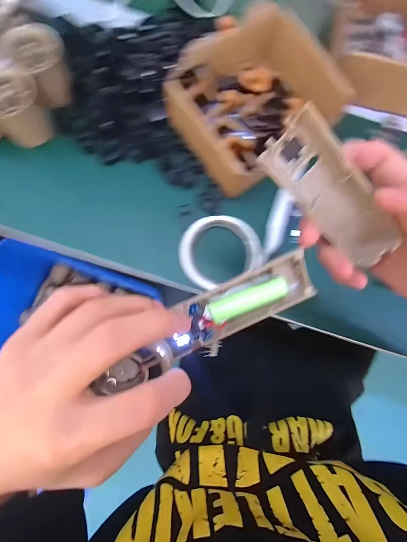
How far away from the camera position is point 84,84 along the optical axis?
329 mm

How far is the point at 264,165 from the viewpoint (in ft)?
0.491

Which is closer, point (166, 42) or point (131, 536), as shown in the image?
point (131, 536)

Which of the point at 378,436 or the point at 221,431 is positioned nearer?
the point at 221,431

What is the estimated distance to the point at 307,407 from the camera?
0.388m

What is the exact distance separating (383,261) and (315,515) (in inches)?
8.78

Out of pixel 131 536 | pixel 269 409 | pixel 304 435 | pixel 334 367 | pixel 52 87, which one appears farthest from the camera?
pixel 334 367

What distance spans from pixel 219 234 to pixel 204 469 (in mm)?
302

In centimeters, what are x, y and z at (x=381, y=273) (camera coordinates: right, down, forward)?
(14.1, 0.4, 19.9)

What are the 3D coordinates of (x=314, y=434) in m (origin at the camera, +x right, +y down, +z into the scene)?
(0.157, 0.232, 0.328)

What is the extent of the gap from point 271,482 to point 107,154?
0.423 m

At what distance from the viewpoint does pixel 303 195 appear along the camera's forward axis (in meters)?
0.159

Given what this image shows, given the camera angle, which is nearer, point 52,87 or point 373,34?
point 52,87

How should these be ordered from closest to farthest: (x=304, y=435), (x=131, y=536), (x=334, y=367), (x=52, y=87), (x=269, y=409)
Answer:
1. (x=131, y=536)
2. (x=52, y=87)
3. (x=304, y=435)
4. (x=269, y=409)
5. (x=334, y=367)

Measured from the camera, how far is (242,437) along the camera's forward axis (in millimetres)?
325

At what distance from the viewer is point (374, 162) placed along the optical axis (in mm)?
163

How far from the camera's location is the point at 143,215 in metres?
0.341

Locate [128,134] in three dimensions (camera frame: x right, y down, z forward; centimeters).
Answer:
(-9.7, -17.2, 31.8)

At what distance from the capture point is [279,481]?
228 millimetres

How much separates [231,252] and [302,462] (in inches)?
10.51

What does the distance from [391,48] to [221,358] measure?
497 mm

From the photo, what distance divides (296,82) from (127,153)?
234mm

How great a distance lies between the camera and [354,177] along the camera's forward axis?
6.04 inches
